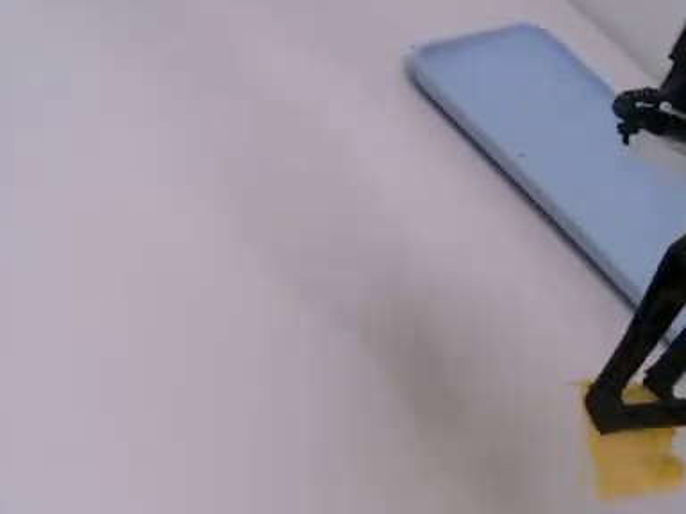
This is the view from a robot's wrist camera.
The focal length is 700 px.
Query: Which of these two is further from the camera: pixel [217, 81], pixel [533, 213]?
Result: Pixel [533, 213].
Query: Which of these two is further from the camera: pixel [558, 68], pixel [109, 159]?
Result: Pixel [558, 68].
Query: Which of these two is further from the camera: pixel [460, 147], pixel [638, 181]?
Result: Pixel [638, 181].
Query: Distance from camera to pixel [561, 323]: does it exceed 100 centimetres?
Result: No.
Query: What's the spatial distance between pixel [561, 323] and pixel [217, 81]? No need to be exact. Say it as you would aloud.
Result: Twenty-six centimetres.
Query: Any idea how far pixel [533, 213] is from pixel [638, 181]? No need to be exact. Say it as you would aloud.
Result: Seventeen centimetres.
